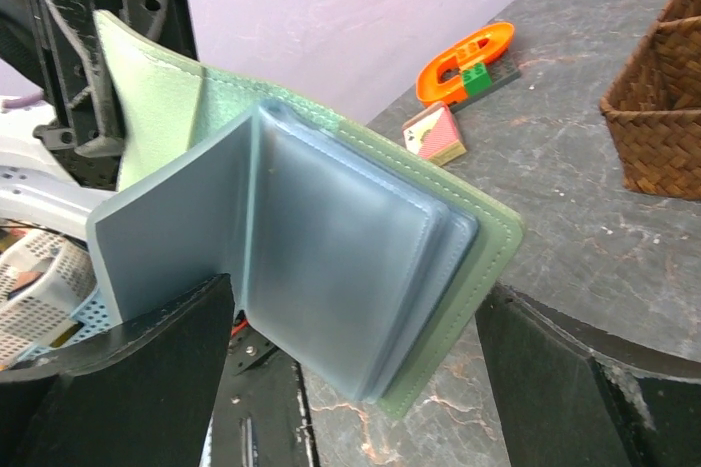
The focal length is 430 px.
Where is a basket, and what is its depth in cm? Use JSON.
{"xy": [700, 150], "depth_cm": 25.9}
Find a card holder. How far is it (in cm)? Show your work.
Position in the image: (337, 245)
Endpoints: (146, 177), (416, 338)
Apparent size = √((416 - 146)² + (338 - 177)²) = 314 px
Actual size ≈ 8.4 cm
Distance = focal length · actual size / apparent size = 430 · 8.4 / 314 = 11.5 cm
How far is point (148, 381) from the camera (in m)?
0.088
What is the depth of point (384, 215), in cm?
10.9
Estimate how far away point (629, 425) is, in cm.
6.4
